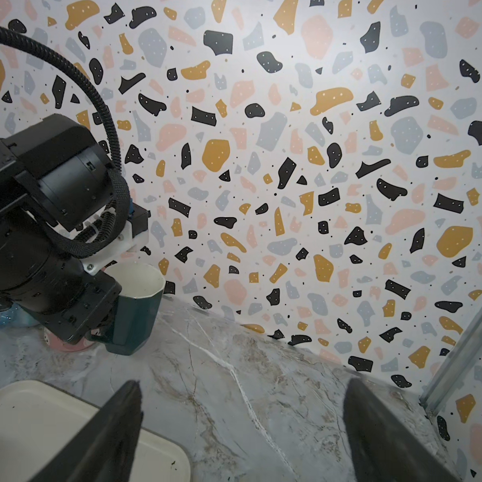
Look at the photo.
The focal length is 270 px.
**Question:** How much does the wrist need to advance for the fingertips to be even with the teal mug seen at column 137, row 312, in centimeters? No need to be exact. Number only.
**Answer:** 22

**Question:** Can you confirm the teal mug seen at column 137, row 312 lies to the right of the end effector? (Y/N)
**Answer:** N

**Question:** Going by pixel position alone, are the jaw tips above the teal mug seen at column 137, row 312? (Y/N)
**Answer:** N

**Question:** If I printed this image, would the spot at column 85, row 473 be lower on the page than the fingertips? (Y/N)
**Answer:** Y

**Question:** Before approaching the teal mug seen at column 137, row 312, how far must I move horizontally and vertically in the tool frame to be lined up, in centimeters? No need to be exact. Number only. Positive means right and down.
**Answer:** [-14, 16]

